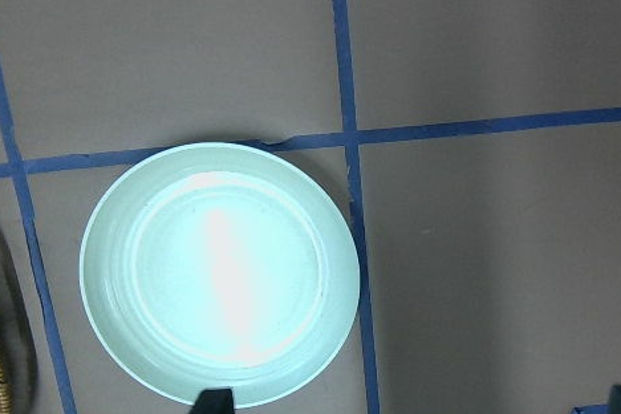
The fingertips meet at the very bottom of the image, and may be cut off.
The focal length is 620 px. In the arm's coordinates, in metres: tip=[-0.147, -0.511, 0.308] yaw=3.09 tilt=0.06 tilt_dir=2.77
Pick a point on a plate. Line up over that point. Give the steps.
Plate: at (219, 266)
Going straight down, the gripper lands at: (375, 213)
Gap right in the image ≈ -0.115 m
Gap up in the image ≈ -0.035 m
Image right, in the arm's axes = (cos(yaw), sin(yaw)) = (cos(3.09), sin(3.09)) = (-0.999, 0.052)
Image up, in the arm's axes = (-sin(yaw), cos(yaw)) = (-0.052, -0.999)
Move = gap right × image right + gap up × image up = -0.115 × (-0.999, 0.052) + (-0.035) × (-0.052, -0.999) = (0.117, 0.029) m
New position = tip + move = (-0.147, -0.511) + (0.117, 0.029) = (-0.030, -0.482) m
Distance to move = √(0.117² + 0.029²) = 0.121 m
Lined up already (within 0.02 m)? 0.121 ≥ 0.02, so no
